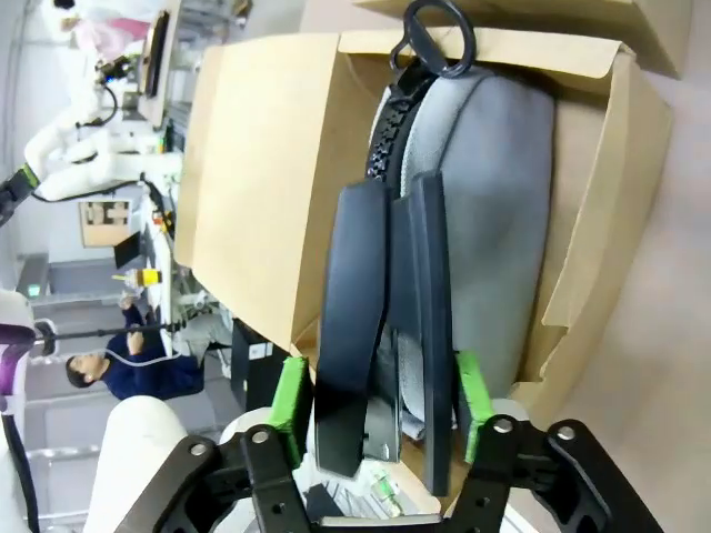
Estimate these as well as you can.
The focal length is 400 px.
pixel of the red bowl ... Not visible
